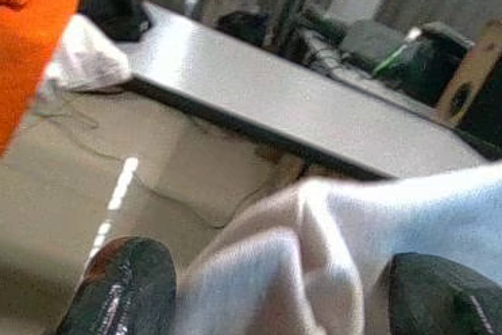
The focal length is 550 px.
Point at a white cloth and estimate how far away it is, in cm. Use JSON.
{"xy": [87, 64], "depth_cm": 71.1}
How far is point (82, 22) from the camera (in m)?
0.719
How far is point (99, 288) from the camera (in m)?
0.077
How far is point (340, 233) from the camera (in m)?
0.098
